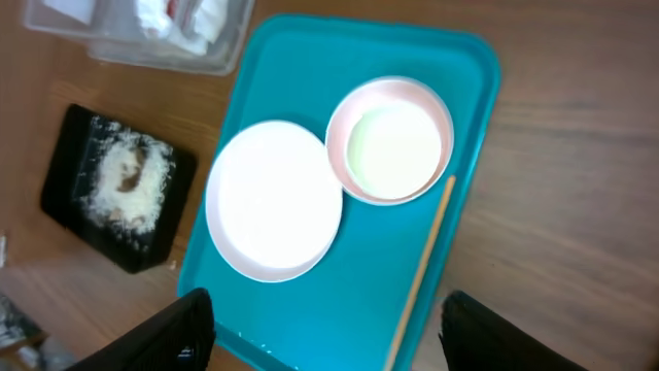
### Of the two, the small bowl @ (390, 144) and the point at (158, 299), which one is farther back?
the point at (158, 299)

### How much distance lies between the thin stick @ (422, 259) and the teal tray @ (453, 62), point to point? Round it.
20cm

### Need the camera-distance difference: the plate @ (273, 200) minus the teal tray @ (453, 62). Round it.
7cm

### Say the depth of the thin stick @ (422, 259). Round it.
34cm

### depth from camera for the point at (529, 184)
Round it.
31cm

### Tell me how far into the scene the point at (297, 325) sits, measured from the camera. Round it.
39cm

### I want to know how far the point at (308, 282) is from the small bowl @ (390, 144). Round it.
18cm

